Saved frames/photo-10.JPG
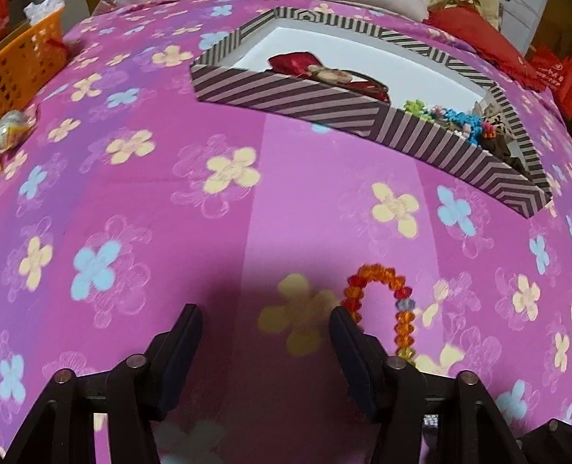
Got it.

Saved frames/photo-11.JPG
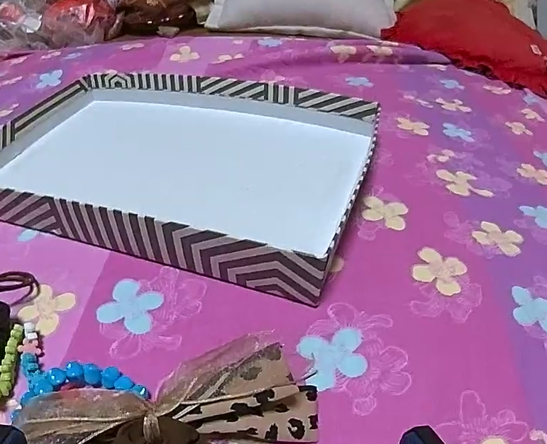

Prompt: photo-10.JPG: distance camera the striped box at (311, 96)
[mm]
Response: Around 170 millimeters

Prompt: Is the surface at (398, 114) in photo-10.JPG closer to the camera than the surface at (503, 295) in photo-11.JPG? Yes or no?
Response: Yes

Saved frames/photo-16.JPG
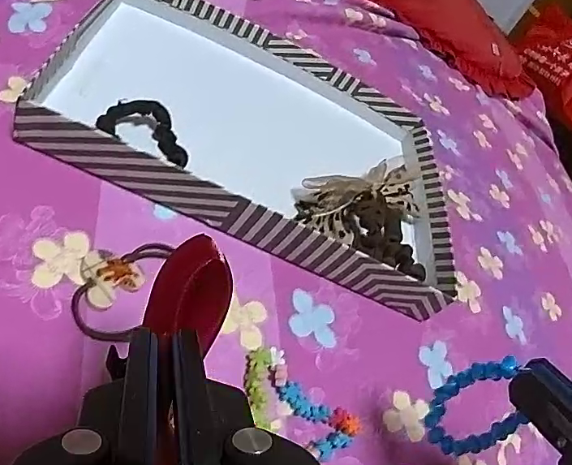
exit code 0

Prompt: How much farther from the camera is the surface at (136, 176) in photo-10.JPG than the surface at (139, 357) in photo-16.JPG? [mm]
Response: 57 millimeters

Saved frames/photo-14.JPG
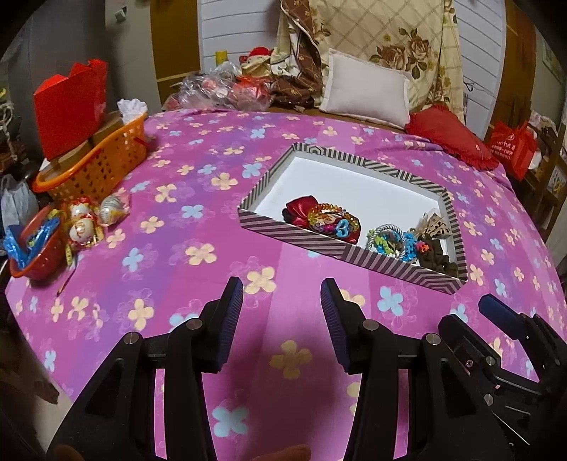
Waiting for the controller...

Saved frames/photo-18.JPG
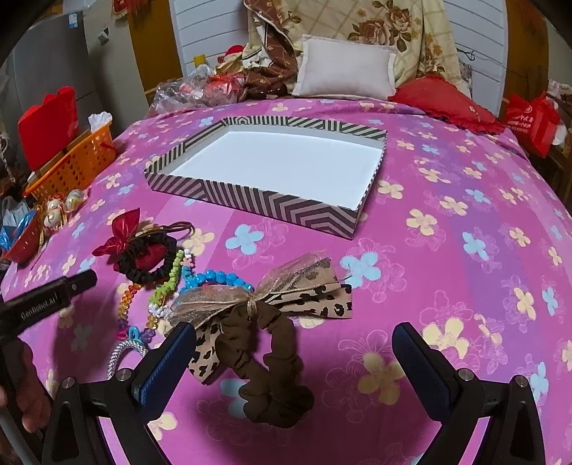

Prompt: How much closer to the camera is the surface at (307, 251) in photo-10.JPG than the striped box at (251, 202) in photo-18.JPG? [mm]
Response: 103 millimeters

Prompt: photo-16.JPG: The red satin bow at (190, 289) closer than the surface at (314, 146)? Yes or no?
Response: Yes

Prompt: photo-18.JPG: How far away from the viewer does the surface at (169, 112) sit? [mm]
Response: Around 773 millimeters

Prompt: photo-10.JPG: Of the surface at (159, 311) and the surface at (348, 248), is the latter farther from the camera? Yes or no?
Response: Yes

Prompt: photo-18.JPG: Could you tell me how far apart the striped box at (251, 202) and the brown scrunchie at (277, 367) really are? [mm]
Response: Around 168 millimeters

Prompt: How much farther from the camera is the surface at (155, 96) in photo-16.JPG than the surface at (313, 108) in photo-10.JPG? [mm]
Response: 189 millimeters

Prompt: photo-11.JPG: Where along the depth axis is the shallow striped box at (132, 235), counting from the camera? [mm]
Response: Around 253 millimeters

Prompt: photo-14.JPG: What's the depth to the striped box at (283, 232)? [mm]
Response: Around 279 millimeters

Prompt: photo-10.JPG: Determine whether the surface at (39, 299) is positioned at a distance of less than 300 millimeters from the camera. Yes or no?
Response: Yes

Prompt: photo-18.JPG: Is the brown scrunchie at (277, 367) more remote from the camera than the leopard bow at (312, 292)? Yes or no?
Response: No

